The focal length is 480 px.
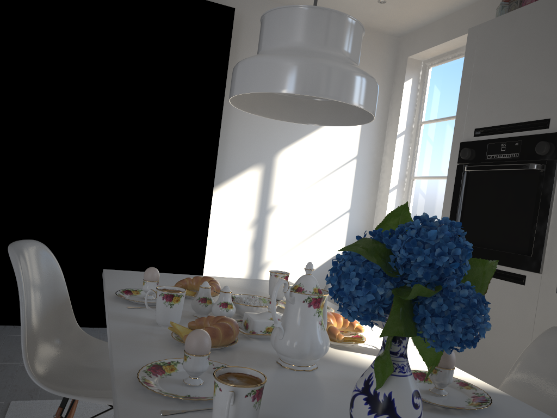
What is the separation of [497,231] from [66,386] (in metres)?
1.96

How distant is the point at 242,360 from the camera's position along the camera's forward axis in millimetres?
1050

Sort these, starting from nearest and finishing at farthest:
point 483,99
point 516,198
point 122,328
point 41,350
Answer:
point 122,328 < point 41,350 < point 516,198 < point 483,99

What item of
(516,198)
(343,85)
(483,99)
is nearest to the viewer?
(343,85)

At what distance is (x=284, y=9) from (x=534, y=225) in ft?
5.22

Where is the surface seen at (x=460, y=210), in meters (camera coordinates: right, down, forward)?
(0.97, -0.09, 2.56)

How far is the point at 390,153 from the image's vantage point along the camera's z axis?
414 centimetres

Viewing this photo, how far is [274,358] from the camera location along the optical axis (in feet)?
3.56

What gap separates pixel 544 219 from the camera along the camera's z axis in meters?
2.07

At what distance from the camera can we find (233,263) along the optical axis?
3856mm

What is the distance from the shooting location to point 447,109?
3.80 m

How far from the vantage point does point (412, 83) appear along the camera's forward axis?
161 inches

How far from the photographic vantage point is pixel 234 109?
3.74m

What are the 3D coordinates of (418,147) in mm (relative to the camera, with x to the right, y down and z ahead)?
(1182, -678, 4084)

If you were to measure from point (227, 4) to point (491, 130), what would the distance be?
2.25 metres

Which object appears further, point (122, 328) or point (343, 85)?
point (122, 328)

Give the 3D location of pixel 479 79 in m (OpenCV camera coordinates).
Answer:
(1.06, -0.78, 2.54)

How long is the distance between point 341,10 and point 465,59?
1.48 meters

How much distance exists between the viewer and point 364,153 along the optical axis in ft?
13.7

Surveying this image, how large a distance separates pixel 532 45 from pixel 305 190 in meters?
2.09

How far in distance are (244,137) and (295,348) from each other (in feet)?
9.73

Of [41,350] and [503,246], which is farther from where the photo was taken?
[503,246]
